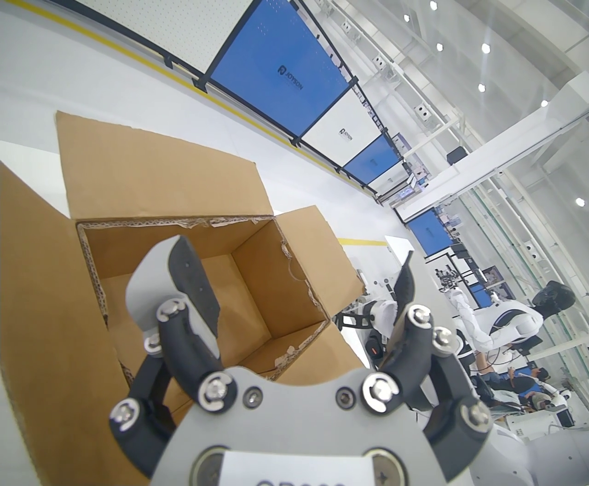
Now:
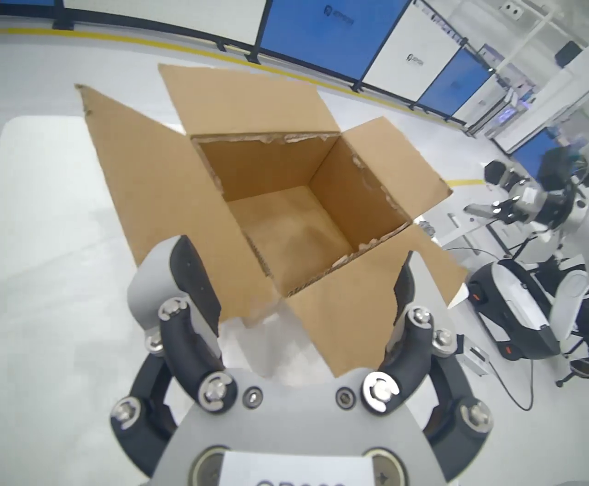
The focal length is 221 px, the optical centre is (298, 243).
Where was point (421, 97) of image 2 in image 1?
[346, 164]
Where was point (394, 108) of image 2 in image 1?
[324, 168]
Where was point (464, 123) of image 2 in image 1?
[376, 192]
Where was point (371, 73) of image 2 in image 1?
[309, 134]
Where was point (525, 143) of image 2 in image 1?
[417, 217]
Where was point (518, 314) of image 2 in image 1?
hidden
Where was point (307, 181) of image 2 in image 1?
[231, 251]
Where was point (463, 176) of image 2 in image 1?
[370, 238]
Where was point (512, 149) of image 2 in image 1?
[408, 219]
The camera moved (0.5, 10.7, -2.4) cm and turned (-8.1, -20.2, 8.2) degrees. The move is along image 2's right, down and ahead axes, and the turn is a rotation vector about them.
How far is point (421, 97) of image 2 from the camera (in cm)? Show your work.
In image 1: (346, 164)
Lens distortion: too large to triangulate
Depth by eye: about 326.9 cm
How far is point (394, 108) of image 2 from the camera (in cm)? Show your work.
In image 1: (324, 168)
Lens distortion: small
Corrected for the turn = (324, 168) rotated by (8.1, 20.2, -8.2) degrees = (399, 111)
Disparity in x = 399 - 394 = 5 px, too small to triangulate
Depth by eye: about 302.9 cm
